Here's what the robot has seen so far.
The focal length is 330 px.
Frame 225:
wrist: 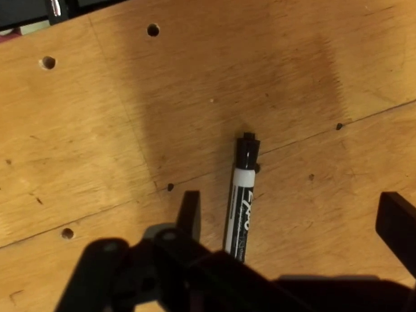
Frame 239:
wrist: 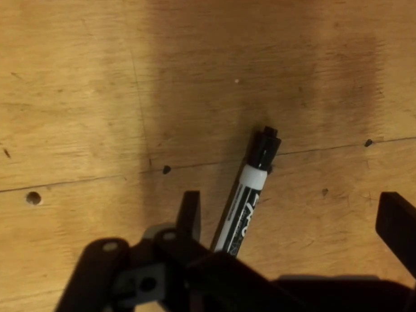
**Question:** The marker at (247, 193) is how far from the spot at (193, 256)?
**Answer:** Straight line: 12.3 centimeters.

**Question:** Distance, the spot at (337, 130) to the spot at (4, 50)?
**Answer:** Somewhere around 22.2 centimeters.

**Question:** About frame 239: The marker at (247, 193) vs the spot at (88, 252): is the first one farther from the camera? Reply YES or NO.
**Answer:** YES

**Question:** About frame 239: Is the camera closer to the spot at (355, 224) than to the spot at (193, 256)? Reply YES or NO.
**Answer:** NO

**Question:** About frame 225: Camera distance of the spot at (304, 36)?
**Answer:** Depth: 25.6 centimeters.

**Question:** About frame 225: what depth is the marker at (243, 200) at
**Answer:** Roughly 25.6 centimeters from the viewpoint.

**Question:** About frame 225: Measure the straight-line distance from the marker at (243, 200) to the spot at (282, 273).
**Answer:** I'd say 8.3 centimeters.

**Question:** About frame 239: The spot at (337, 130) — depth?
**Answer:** Looks like 23.2 centimeters.

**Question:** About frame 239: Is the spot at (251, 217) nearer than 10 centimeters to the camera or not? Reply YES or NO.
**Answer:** NO

